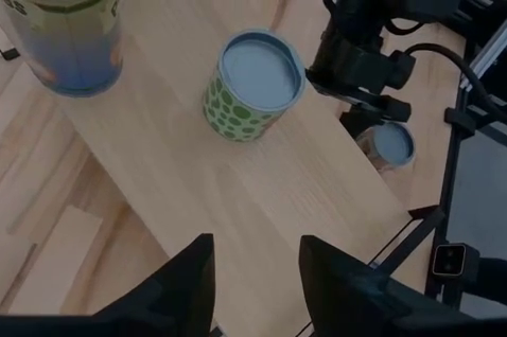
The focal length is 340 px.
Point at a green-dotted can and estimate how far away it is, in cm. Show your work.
Position in the image: (256, 88)
Opposite edges: (210, 123), (288, 45)
Span in the image = sqrt((288 - 210)^2 + (123 - 45)^2) = 110 px
Physical span: about 8.3 cm
Distance from the camera = focal length * physical span / span in the image = 340 * 8.3 / 110 = 25.7 cm
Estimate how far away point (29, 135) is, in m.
0.378
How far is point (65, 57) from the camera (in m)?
0.210
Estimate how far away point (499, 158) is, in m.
1.796
